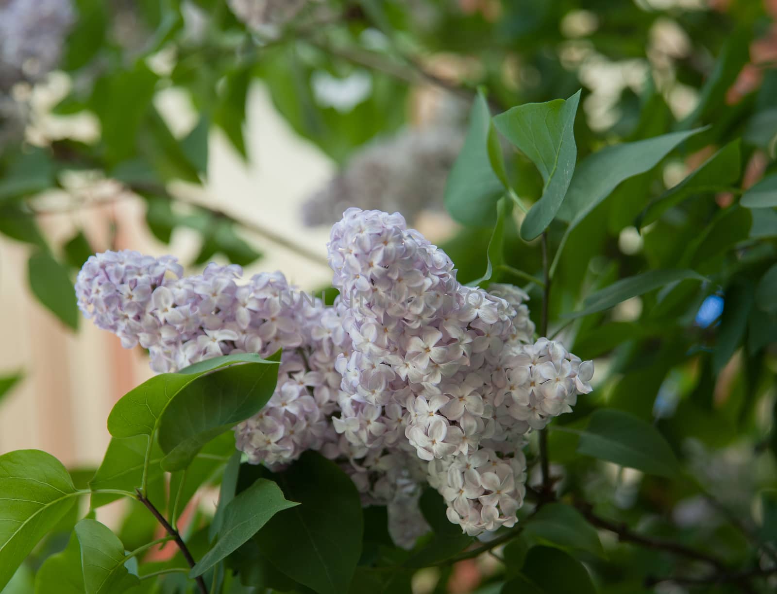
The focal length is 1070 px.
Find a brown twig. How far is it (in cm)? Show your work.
Pixel: (649, 540)
Edge pixels: (576, 506), (725, 568)
Apparent size = sqrt((725 - 576)**2 + (568 - 506)**2) = 161 px
True size ~ 8.5 cm
Distance from the camera = focal length * true size / apparent size = 1070 * 8.5 / 161 = 56.5 cm
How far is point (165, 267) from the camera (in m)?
0.452
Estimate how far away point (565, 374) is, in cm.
41.0
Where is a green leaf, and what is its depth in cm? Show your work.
Pixel: (161, 395)
Edge pixels: (108, 426), (257, 354)
Apparent size = sqrt((257 - 108)**2 + (426 - 354)**2) = 165 px
True size ~ 6.6 cm
Distance from the camera = focal length * true size / apparent size = 1070 * 6.6 / 165 = 42.8 cm
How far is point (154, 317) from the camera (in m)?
0.439
